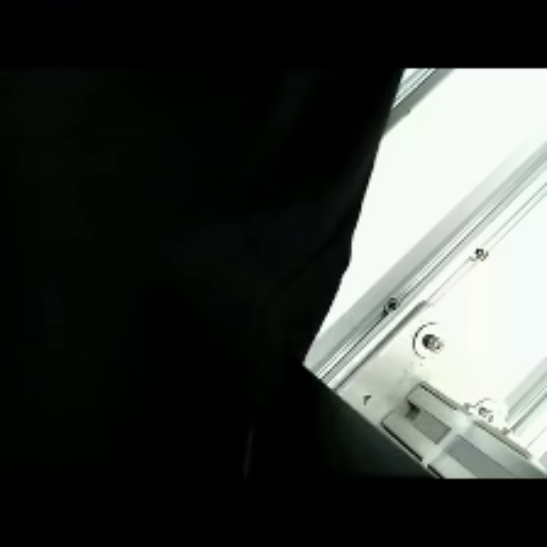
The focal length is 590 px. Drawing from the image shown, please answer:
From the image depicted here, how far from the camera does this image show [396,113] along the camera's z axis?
0.30 metres

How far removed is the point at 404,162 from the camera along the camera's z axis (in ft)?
1.00

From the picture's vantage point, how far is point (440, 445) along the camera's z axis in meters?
0.29

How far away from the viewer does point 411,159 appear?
12.08 inches

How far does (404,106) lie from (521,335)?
0.529ft

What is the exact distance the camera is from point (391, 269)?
0.32m

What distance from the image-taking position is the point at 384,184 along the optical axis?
0.30 meters

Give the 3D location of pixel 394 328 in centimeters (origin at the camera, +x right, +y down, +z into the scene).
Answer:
(7.7, 2.5, 32.4)

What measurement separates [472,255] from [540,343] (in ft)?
0.27

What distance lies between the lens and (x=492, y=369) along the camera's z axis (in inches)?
13.90

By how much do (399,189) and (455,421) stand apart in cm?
12.2

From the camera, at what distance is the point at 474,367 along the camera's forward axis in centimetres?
34.7

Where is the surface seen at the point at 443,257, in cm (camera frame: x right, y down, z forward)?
(10.5, -1.4, 32.7)

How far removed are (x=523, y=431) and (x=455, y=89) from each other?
21.4cm

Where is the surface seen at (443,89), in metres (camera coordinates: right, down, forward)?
(0.097, -0.100, 0.302)

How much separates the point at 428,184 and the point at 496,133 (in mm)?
49

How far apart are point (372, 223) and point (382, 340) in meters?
0.07

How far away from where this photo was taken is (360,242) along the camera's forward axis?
1.013 feet
